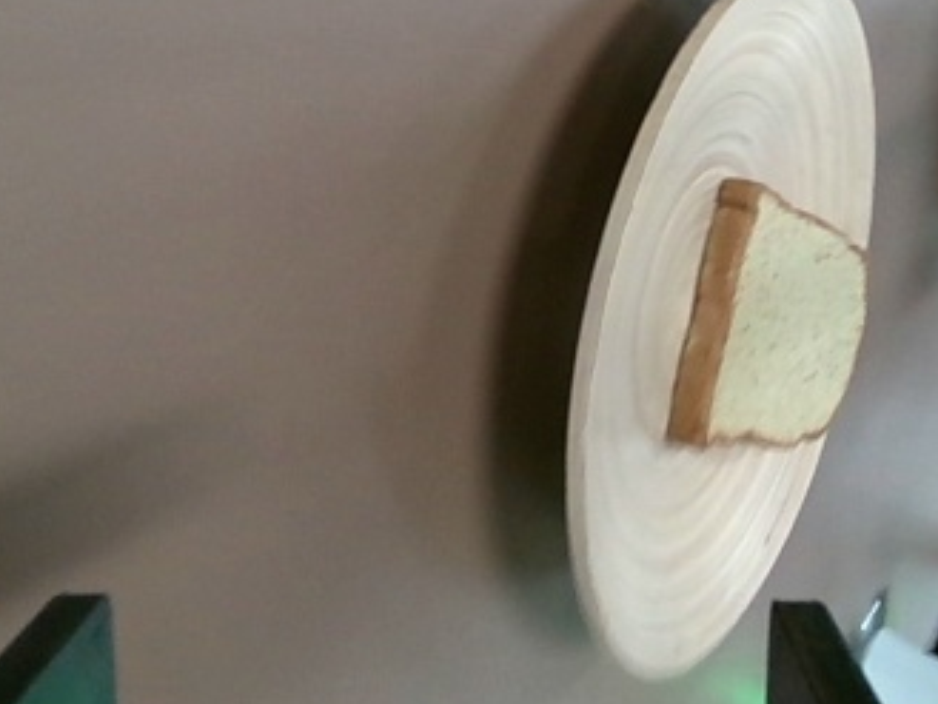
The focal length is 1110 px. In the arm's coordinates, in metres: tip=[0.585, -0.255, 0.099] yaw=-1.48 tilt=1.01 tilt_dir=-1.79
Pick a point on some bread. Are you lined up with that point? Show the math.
Bread: at (782, 283)
Where the gripper would land if lowered vertically: (20, 426)
Offset right in the image ~ 0.287 m
Offset up in the image ~ -0.066 m (measured in the arm's xy plane; from this camera angle, the point appears above the landing spot)
Image right, in the arm's axes = (cos(yaw), sin(yaw)) = (cos(-1.48), sin(-1.48)) = (0.091, -0.996)
Image up, in the arm's axes = (-sin(yaw), cos(yaw)) = (0.996, 0.091)
Move = offset right * image right + offset up * image up = 0.287 * (0.091, -0.996) + (-0.066) * (0.996, 0.091) = (-0.040, -0.292) m
Target = tip + move = (0.585, -0.255) + (-0.040, -0.292) = (0.545, -0.547) m
Distance to move = sqrt((-0.040)**2 + (-0.292)**2) = 0.295 m
Lined up (within 0.02 m)? 0.295 >= 0.02, so no
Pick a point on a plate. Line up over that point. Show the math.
Plate: at (765, 98)
Where the gripper would land if lowered vertically: (20, 426)
Offset right in the image ~ 0.302 m
Offset up in the image ~ 0.003 m
Image right, in the arm's axes = (cos(yaw), sin(yaw)) = (cos(-1.48), sin(-1.48)) = (0.091, -0.996)
Image up, in the arm's axes = (-sin(yaw), cos(yaw)) = (0.996, 0.091)
Move = offset right * image right + offset up * image up = 0.302 * (0.091, -0.996) + 0.003 * (0.996, 0.091) = (0.030, -0.301) m
Target = tip + move = (0.585, -0.255) + (0.030, -0.301) = (0.615, -0.556) m
Distance to move = sqrt(0.030**2 + (-0.301)**2) = 0.302 m
Lined up to begin with (within 0.02 m)? 0.302 >= 0.02, so no
